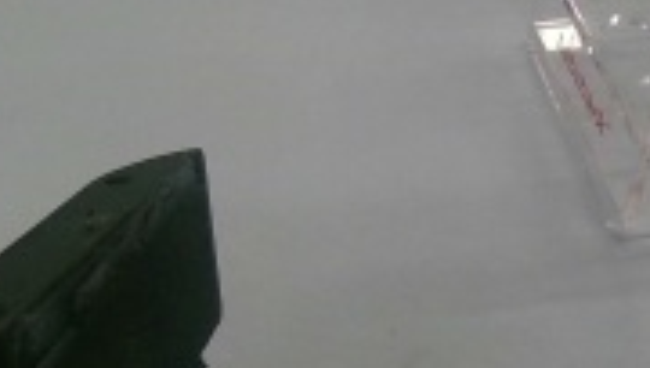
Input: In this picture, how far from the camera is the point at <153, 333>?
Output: 3.2 inches
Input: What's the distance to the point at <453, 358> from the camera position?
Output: 6.8 inches
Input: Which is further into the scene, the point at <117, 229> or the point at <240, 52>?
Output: the point at <240, 52>
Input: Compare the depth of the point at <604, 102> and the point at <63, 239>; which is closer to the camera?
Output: the point at <63, 239>
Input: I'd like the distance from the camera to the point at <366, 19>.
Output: 10.0 inches
